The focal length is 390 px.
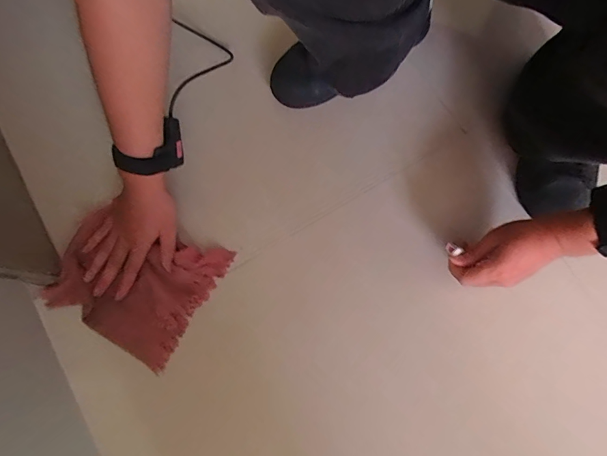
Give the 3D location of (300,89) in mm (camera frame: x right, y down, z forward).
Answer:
(-4, -208, 584)

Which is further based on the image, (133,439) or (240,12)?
(240,12)

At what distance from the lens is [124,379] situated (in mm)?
581

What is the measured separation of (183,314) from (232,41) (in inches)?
18.37

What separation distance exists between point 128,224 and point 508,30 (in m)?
0.67

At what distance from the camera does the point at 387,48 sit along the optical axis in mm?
500

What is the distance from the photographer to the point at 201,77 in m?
0.55

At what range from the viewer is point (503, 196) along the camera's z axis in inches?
23.30

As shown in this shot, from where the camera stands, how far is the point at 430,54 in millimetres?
649

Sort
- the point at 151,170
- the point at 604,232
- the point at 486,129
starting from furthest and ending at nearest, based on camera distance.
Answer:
the point at 486,129 > the point at 151,170 > the point at 604,232

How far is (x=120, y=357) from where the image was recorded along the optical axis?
57.9 cm

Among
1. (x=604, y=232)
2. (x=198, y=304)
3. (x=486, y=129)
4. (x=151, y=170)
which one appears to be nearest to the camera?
(x=604, y=232)

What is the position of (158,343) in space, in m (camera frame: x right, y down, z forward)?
(-0.202, 0.161, 0.542)

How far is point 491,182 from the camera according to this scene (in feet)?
1.98

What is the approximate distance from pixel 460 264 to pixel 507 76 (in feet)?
1.14

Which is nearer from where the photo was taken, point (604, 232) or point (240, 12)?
point (604, 232)

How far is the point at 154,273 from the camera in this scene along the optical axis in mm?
556

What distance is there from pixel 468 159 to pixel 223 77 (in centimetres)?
40.7

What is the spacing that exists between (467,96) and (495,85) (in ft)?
0.15

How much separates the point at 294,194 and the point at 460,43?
1.244ft

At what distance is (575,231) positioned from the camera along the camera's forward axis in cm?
43.9

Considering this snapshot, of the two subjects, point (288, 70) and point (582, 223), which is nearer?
point (582, 223)

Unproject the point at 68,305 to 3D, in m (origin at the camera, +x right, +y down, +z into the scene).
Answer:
(-0.333, 0.110, 0.552)
